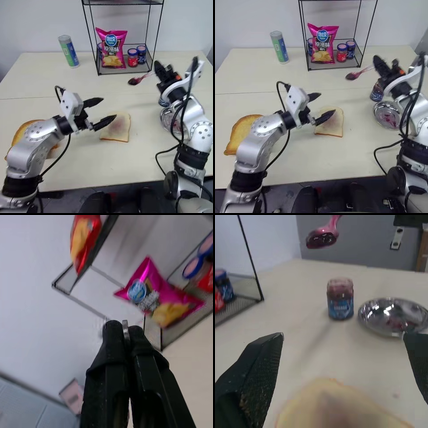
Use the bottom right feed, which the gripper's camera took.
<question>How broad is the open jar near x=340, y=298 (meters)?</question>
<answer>roughly 0.053 metres</answer>
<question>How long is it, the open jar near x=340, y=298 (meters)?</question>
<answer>Around 0.087 metres, longest side.</answer>
